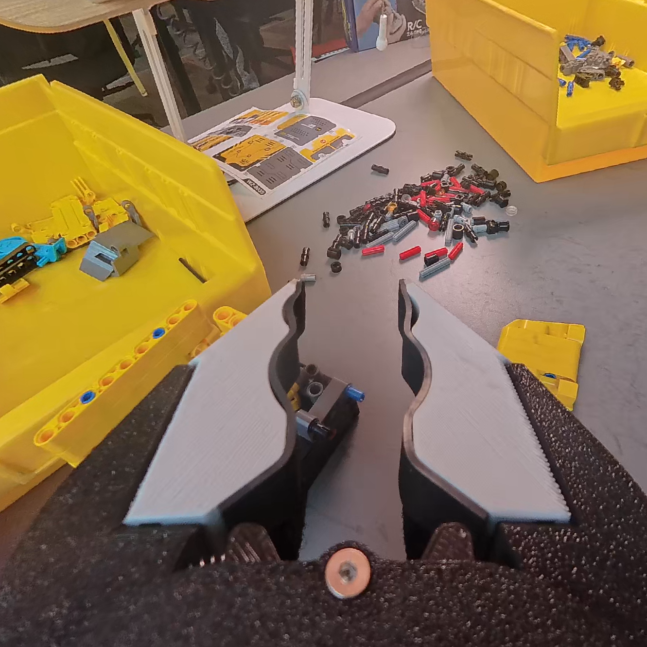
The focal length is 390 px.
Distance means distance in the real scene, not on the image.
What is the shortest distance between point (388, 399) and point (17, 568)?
16.2cm

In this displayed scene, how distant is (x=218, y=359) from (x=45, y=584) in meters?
0.050

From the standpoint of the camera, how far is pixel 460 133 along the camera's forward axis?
1.200 ft

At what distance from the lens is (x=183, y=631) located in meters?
0.048

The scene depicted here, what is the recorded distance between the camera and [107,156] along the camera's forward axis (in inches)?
12.53

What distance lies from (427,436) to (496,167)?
1.030 feet

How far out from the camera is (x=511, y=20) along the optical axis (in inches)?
10.13

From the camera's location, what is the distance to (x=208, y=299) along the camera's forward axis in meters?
0.204

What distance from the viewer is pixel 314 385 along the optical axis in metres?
0.179

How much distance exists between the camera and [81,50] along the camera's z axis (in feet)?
6.140

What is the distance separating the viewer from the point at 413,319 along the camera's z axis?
0.115 m

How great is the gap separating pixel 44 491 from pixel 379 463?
0.169 metres

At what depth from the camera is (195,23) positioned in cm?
177.2

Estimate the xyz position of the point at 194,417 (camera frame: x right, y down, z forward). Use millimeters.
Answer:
(-26, 20, 83)

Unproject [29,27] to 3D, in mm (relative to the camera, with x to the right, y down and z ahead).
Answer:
(-159, -162, 234)

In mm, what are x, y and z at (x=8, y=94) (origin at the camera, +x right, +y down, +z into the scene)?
(-244, -180, 337)
